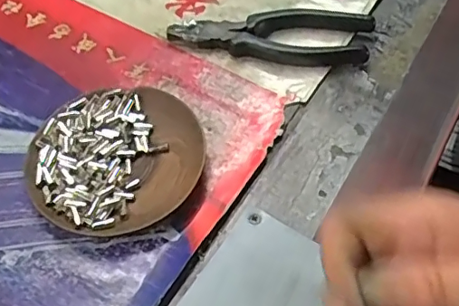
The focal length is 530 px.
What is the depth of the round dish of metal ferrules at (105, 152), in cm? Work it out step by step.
Edges: (24, 163), (205, 163)
Physical size parallel to the image plane ≈ 12.2 cm
Size in pixels = 205 − 24 = 181 px
Distance from the camera = focal length × physical size ÷ size in pixels = 530 × 12.2 ÷ 181 = 35.7 cm
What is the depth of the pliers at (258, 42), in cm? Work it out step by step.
Edges: (166, 31), (366, 46)
Physical size parallel to the image plane ≈ 16.4 cm
Size in pixels = √((366 − 166)² + (46 − 31)²) = 201 px
Distance from the camera = focal length × physical size ÷ size in pixels = 530 × 16.4 ÷ 201 = 43.2 cm
